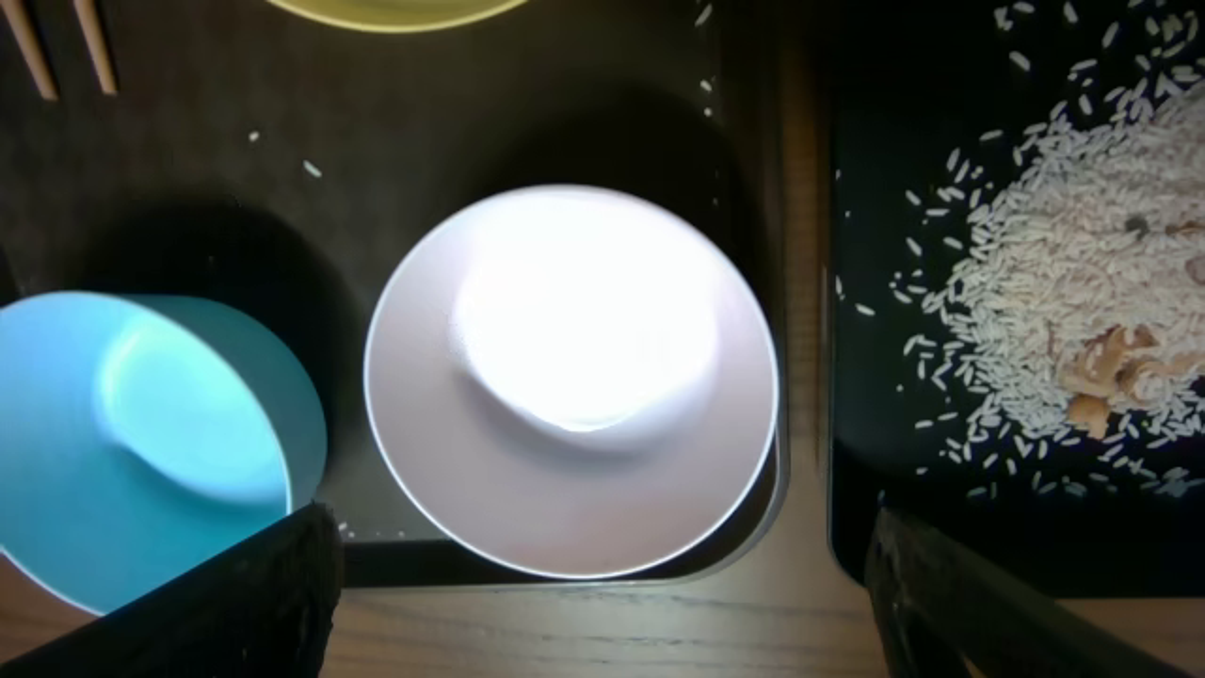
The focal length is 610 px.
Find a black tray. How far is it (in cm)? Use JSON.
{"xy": [550, 95], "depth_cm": 19.7}
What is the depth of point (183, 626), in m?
0.062
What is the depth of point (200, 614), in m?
0.064
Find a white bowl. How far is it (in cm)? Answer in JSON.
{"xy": [571, 368], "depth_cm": 22.0}
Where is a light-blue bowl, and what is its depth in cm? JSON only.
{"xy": [164, 426], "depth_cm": 24.3}
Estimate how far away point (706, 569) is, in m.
0.229
